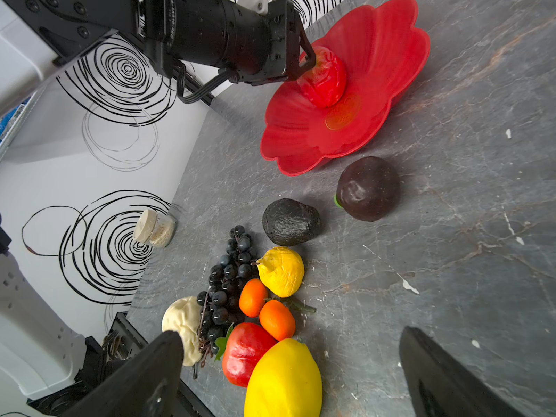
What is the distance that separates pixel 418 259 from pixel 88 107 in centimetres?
86.4

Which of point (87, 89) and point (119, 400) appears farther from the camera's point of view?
point (87, 89)

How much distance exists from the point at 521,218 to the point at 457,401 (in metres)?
0.176

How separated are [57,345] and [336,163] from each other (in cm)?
44.1

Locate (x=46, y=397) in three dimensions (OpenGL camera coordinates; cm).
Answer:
(-31.4, -24.1, -33.7)

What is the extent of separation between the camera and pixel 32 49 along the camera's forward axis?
16.9 centimetres

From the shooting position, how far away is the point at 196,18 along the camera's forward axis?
19.6cm

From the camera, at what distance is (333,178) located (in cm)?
31.2

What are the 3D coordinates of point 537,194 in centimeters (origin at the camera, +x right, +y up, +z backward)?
(19.5, 1.0, -16.4)

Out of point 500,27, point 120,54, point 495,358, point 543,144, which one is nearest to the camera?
point 495,358

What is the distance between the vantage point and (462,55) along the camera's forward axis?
24.4 cm

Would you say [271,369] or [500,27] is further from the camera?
[500,27]

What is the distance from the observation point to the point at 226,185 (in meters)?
0.528

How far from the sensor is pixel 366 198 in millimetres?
209

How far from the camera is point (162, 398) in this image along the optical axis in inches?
3.30

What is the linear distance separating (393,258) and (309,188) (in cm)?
15.2

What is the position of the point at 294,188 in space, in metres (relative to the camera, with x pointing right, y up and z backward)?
(0.027, 0.029, -0.360)

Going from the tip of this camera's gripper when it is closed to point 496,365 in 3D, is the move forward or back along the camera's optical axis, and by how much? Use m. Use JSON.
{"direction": "forward", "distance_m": 0.054}

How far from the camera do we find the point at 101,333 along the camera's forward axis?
2.205 ft

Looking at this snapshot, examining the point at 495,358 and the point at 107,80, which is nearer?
the point at 495,358

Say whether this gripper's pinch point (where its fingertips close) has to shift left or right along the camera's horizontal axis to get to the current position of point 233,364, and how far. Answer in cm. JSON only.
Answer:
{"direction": "left", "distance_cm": 5.1}

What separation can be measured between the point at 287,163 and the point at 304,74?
12.5cm

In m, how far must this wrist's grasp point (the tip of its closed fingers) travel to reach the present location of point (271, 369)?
0.136

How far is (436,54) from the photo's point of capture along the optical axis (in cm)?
26.8

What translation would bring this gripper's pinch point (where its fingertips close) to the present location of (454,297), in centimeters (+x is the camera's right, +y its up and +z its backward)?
(13.6, -1.6, -8.3)

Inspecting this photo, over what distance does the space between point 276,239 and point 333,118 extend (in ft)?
0.654

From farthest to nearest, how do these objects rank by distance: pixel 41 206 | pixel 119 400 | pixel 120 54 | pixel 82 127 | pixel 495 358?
pixel 120 54 → pixel 82 127 → pixel 41 206 → pixel 495 358 → pixel 119 400
